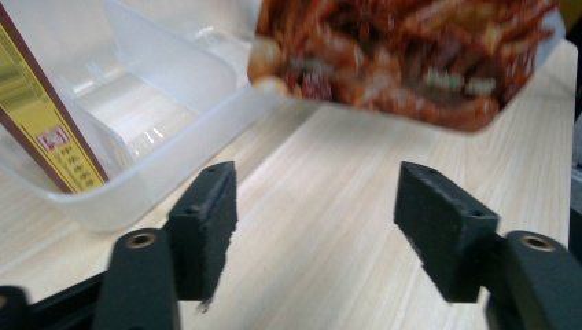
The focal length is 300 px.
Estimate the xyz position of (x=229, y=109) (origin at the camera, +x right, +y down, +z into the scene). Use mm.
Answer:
(-38, -35, 187)

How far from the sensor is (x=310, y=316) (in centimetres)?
15.8

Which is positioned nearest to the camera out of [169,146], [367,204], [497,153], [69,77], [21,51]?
[21,51]

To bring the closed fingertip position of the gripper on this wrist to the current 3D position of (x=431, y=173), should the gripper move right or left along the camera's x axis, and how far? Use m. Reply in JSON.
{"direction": "right", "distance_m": 0.033}

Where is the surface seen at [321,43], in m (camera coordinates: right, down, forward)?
(0.017, -0.067, 0.163)

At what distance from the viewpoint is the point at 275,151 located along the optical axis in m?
0.225

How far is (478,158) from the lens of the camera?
0.806ft

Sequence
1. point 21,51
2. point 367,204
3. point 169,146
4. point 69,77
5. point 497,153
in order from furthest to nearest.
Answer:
1. point 497,153
2. point 69,77
3. point 367,204
4. point 169,146
5. point 21,51

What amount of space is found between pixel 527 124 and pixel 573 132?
0.141 ft

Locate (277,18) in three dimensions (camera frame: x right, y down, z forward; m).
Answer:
(-0.007, -0.079, 0.160)

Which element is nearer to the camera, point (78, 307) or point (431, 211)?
point (78, 307)

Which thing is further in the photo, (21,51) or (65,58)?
(65,58)

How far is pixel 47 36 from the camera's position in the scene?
0.671 feet

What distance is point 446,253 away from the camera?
0.075 meters

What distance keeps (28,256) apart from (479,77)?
10.29 inches

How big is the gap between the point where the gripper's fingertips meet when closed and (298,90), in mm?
85

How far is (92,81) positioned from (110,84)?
13 mm

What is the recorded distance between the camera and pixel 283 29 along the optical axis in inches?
6.38

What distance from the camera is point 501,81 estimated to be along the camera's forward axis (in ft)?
0.512

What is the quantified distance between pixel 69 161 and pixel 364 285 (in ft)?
0.566

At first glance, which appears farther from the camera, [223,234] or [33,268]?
[33,268]

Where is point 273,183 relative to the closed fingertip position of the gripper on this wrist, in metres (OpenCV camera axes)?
(-0.022, 0.005, 0.094)

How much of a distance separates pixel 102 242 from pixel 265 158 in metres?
0.114

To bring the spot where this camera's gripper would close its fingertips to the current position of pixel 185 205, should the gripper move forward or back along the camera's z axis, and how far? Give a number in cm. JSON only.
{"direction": "back", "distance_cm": 4.1}

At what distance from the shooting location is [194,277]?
7.1 centimetres

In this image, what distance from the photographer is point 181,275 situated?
7.1cm

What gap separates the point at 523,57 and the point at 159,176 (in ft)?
0.655
